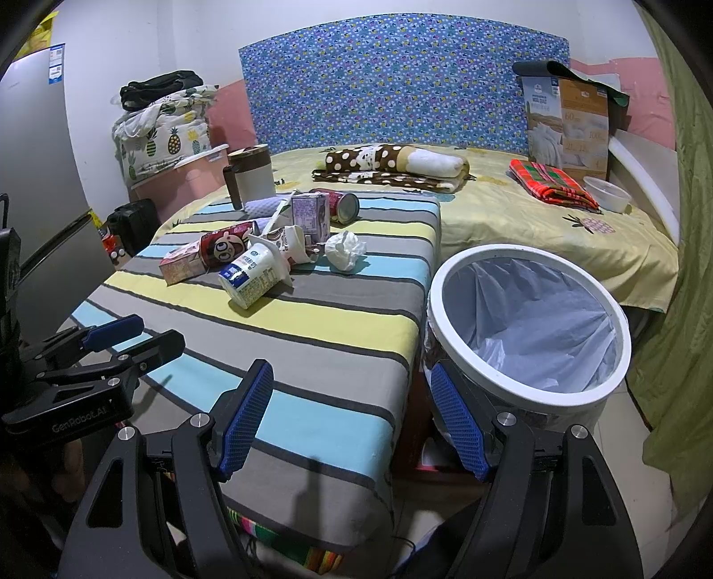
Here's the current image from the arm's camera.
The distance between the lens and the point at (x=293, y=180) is 972 mm.
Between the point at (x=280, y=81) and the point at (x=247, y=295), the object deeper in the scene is the point at (x=280, y=81).
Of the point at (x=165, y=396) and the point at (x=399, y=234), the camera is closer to the point at (x=165, y=396).
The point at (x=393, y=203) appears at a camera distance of 481 mm.
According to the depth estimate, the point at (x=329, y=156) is 860 mm from the camera.
